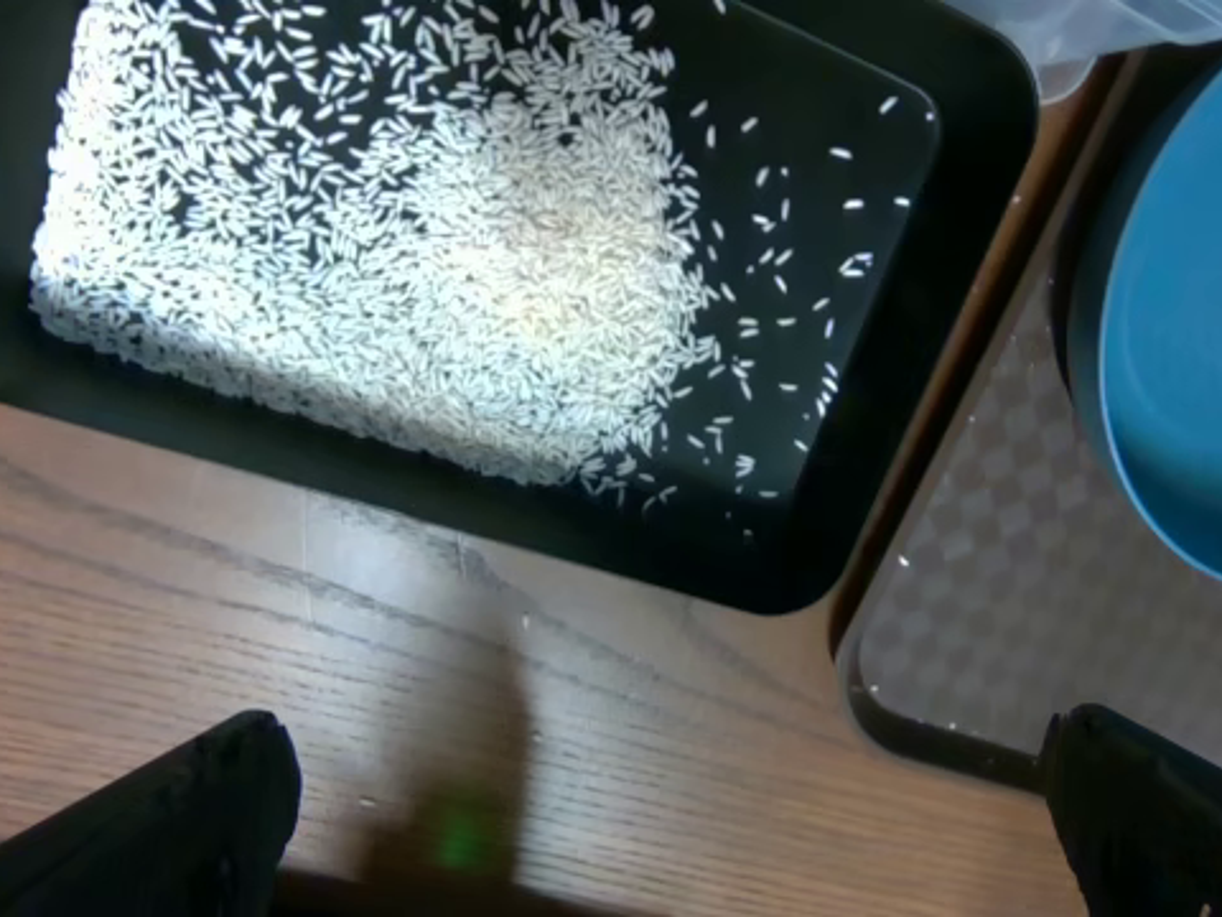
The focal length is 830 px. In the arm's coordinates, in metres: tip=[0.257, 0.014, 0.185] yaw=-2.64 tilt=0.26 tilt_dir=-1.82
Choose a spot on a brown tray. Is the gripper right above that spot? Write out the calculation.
Brown tray: pixel (1034, 612)
Spot straight below the gripper: (560, 411)
Error right in the image: about 0.190 m
Error up in the image: about -0.089 m
Image right, in the arm's axes = (cos(yaw), sin(yaw)) = (cos(-2.64), sin(-2.64)) = (-0.877, -0.481)
Image up, in the arm's axes = (-sin(yaw), cos(yaw)) = (0.481, -0.877)
Move = error right * image right + error up * image up = 0.190 * (-0.877, -0.481) + (-0.089) * (0.481, -0.877) = (-0.209, -0.013) m
Target = tip + move = (0.257, 0.014) + (-0.209, -0.013) = (0.048, 0.001) m
Distance to move = sqrt((-0.209)^2 + (-0.013)^2) = 0.209 m
Lined up (within 0.02 m)? 0.209 >= 0.02, so no
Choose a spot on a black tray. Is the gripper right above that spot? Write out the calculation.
Black tray: pixel (793, 62)
Spot straight below the gripper: (560, 411)
Error right in the image: about 0.074 m
Error up in the image: about 0.111 m
Image right, in the arm's axes = (cos(yaw), sin(yaw)) = (cos(-2.64), sin(-2.64)) = (-0.877, -0.481)
Image up, in the arm's axes = (-sin(yaw), cos(yaw)) = (0.481, -0.877)
Move = error right * image right + error up * image up = 0.074 * (-0.877, -0.481) + 0.111 * (0.481, -0.877) = (-0.012, -0.133) m
Target = tip + move = (0.257, 0.014) + (-0.012, -0.133) = (0.245, -0.119) m
Distance to move = sqrt((-0.012)^2 + (-0.133)^2) = 0.134 m
Lined up (within 0.02 m)? 0.134 >= 0.02, so no
